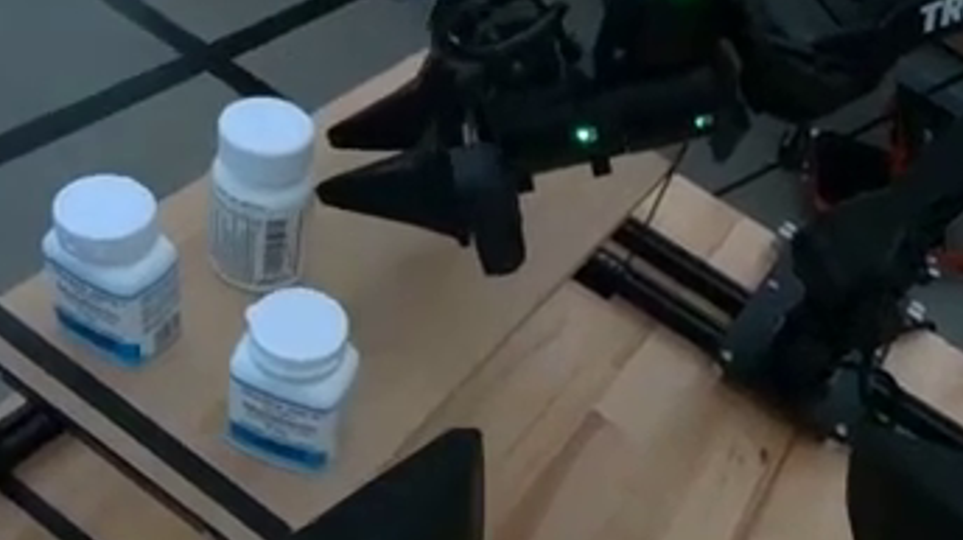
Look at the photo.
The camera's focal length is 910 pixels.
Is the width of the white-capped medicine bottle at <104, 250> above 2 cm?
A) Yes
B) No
A
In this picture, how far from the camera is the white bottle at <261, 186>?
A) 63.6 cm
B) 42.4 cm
B
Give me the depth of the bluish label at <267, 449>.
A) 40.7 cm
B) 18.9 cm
A
